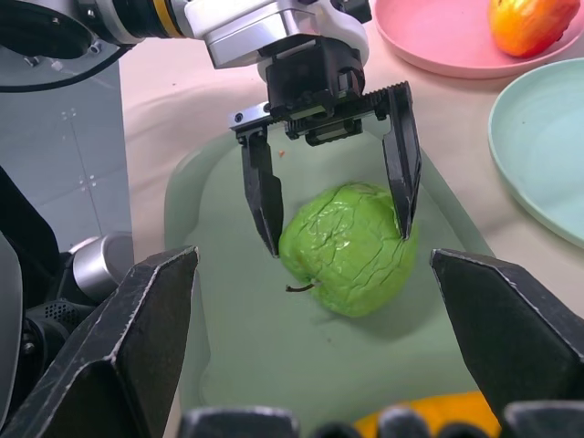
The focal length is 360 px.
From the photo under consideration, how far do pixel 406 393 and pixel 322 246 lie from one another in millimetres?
92

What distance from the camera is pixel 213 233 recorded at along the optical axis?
0.855 feet

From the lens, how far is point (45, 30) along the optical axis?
24.1cm

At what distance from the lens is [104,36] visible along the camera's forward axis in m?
0.252

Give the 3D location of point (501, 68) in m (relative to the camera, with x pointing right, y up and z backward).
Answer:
(0.177, 0.124, -0.296)

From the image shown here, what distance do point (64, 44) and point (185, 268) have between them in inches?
9.87

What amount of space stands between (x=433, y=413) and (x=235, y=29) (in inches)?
7.29

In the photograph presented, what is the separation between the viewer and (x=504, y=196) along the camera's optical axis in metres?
0.252

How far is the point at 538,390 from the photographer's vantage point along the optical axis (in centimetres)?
6.3

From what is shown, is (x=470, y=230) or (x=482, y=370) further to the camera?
(x=470, y=230)

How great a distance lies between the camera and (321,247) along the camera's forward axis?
0.597 feet

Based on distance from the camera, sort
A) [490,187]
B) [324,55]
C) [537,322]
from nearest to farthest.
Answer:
[537,322] < [324,55] < [490,187]

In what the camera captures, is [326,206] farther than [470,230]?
No

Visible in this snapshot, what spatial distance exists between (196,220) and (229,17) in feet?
0.530

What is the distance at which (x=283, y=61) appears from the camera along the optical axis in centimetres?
17.7

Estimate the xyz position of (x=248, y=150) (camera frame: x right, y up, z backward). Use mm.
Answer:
(-22, 38, -202)

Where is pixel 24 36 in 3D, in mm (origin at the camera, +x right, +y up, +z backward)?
(-180, 124, -243)

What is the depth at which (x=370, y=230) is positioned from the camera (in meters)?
0.180

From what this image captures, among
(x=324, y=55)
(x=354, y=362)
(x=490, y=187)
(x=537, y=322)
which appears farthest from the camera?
(x=490, y=187)

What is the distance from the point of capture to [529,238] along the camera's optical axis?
0.765 ft

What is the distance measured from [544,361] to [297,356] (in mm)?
162

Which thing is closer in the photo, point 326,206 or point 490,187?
point 326,206

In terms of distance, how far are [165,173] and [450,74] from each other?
0.262m
